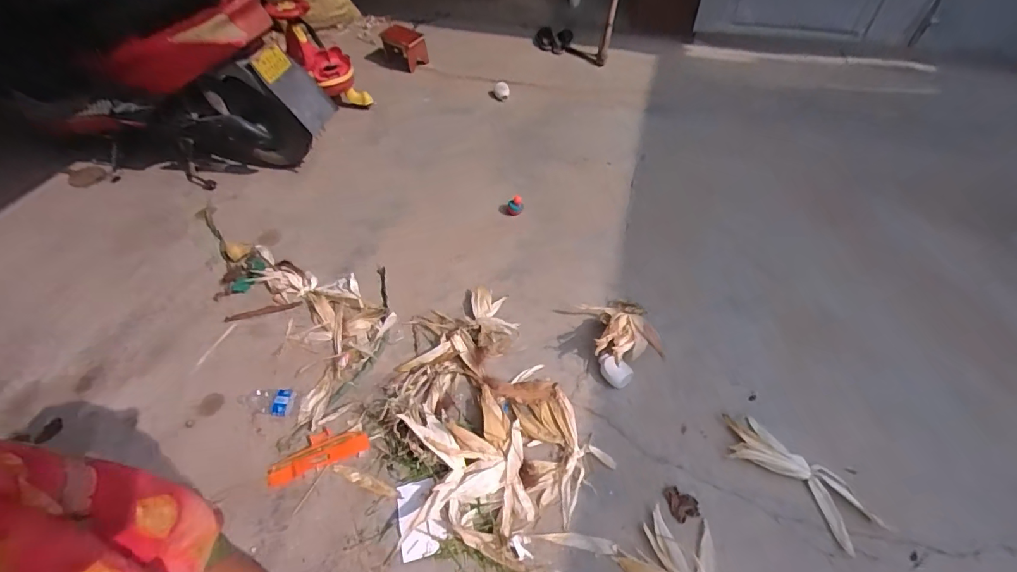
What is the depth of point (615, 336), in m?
1.472
